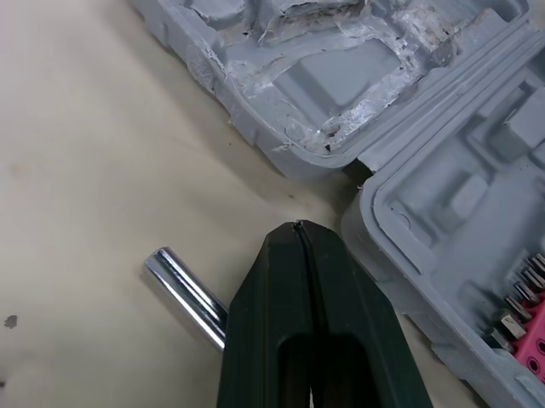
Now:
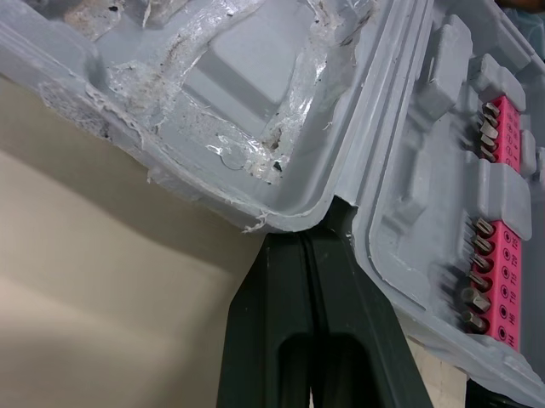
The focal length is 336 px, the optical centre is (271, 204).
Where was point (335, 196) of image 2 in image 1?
moved
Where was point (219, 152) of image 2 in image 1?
moved
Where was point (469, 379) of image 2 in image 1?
out of view
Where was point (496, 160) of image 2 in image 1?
out of view
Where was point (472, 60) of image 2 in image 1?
out of view
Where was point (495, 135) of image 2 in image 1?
out of view
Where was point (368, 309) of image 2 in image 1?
on the gripper
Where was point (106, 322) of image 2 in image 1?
out of view
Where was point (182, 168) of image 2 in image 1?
moved
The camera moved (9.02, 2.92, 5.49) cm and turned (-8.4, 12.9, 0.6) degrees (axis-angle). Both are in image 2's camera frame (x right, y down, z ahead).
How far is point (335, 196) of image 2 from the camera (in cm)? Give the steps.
Same point in image 1: it moved, so can't triangulate
Depth by eye ≈ 8.9 cm
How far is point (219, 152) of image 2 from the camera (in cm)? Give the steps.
Same point in image 1: it moved, so can't triangulate
Depth by eye ≈ 9.7 cm
